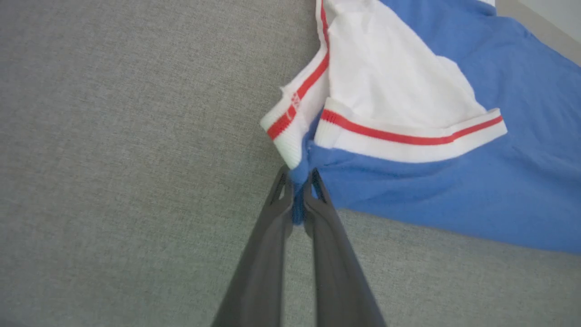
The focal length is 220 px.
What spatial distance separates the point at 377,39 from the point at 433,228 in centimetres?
14.1

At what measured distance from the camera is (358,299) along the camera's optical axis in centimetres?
5.2

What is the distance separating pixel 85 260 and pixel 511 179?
308mm

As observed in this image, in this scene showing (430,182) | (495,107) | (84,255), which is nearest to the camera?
(84,255)

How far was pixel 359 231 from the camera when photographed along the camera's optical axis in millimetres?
148

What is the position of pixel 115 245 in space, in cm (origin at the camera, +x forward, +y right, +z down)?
(12.4, -10.1, 5.3)

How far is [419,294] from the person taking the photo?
0.152 m

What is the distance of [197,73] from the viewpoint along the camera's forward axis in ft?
0.484

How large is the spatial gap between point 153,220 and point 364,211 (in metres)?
0.132

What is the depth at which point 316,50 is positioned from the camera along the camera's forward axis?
0.546 ft

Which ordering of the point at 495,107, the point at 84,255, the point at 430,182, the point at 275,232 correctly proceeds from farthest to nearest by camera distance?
the point at 495,107, the point at 430,182, the point at 84,255, the point at 275,232

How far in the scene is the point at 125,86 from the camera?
0.139 meters

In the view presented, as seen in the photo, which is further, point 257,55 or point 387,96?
point 257,55

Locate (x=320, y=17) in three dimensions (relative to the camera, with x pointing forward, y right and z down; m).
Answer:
(0.164, 0.023, -0.103)

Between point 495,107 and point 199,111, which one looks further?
point 495,107

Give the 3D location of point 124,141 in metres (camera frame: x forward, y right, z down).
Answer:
(0.133, -0.101, -0.009)

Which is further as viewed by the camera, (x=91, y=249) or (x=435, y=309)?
(x=435, y=309)

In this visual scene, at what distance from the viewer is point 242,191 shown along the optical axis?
0.457 ft

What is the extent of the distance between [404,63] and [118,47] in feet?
0.648

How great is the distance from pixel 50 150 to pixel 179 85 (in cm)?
8.5

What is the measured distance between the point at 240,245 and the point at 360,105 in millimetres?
111

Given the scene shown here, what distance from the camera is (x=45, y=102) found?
0.429 feet

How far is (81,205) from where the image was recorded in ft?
0.405
